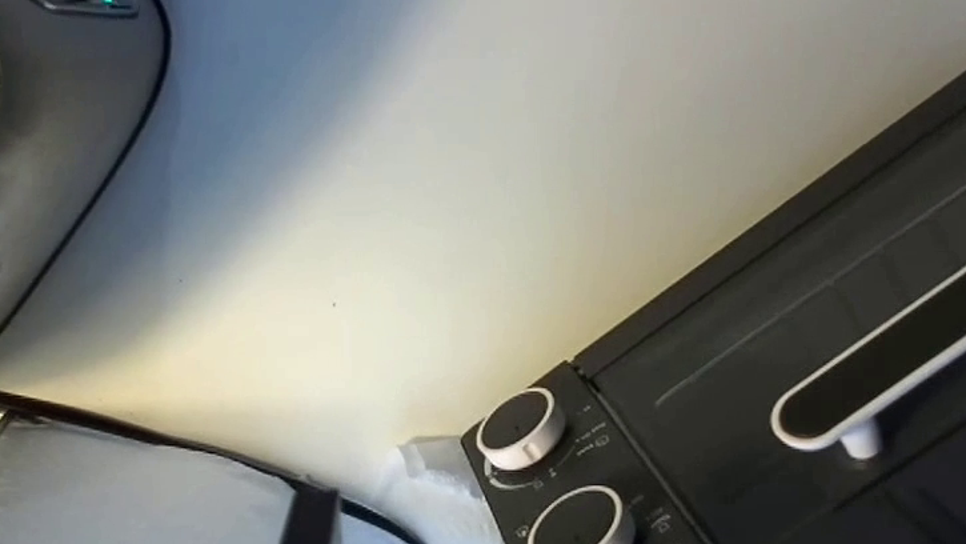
Prompt: Report the depth value at the top knob. In inches, please.
Response: 17.4

Prompt: width of the top knob? In inches, please.
Response: 1.6

